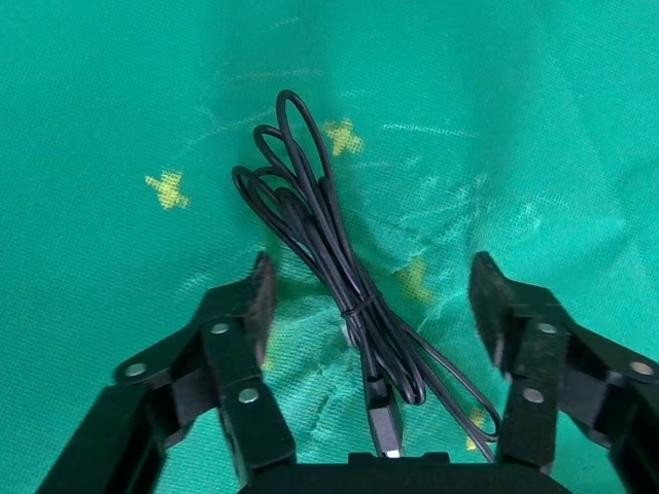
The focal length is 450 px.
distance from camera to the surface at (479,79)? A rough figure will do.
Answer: Around 18 cm
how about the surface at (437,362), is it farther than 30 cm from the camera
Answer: No
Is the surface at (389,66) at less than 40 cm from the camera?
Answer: Yes
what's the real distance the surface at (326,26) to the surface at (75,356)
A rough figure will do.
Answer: Around 15 cm
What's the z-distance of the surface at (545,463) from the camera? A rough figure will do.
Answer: Around 7 cm
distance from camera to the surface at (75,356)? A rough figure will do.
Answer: Around 16 cm
